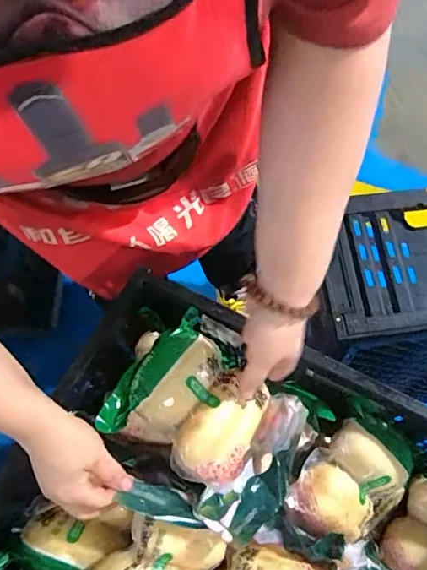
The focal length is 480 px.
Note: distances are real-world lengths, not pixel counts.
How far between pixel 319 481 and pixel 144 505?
0.673 feet

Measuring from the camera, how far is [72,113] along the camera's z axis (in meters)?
0.28

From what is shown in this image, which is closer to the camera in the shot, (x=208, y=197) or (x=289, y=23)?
(x=289, y=23)

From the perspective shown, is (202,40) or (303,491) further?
(303,491)

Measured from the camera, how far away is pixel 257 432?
548mm

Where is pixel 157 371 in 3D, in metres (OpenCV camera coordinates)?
(-0.059, 0.101, 0.541)

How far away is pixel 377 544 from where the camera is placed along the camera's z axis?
0.59 meters

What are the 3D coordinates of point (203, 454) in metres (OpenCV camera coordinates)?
(-0.009, 0.190, 0.513)

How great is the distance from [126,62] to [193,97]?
5.4cm

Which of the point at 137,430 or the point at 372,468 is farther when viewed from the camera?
the point at 137,430

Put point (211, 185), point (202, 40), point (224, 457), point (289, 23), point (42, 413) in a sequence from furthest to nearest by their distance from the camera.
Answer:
1. point (211, 185)
2. point (224, 457)
3. point (42, 413)
4. point (289, 23)
5. point (202, 40)

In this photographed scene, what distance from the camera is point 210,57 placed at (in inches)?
11.06

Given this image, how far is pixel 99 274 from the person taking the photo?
760 mm

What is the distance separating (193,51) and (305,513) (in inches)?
18.84

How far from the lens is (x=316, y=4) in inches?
12.78

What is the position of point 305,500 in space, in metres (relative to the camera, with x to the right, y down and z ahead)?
(0.110, 0.259, 0.531)

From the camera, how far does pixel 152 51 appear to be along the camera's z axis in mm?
264

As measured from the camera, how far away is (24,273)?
1.14 meters

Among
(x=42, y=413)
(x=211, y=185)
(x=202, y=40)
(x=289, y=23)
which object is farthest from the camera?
(x=211, y=185)

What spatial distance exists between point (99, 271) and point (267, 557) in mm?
468

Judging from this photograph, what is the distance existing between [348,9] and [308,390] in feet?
1.37

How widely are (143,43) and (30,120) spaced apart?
71 millimetres

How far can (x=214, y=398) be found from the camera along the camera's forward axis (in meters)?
0.54
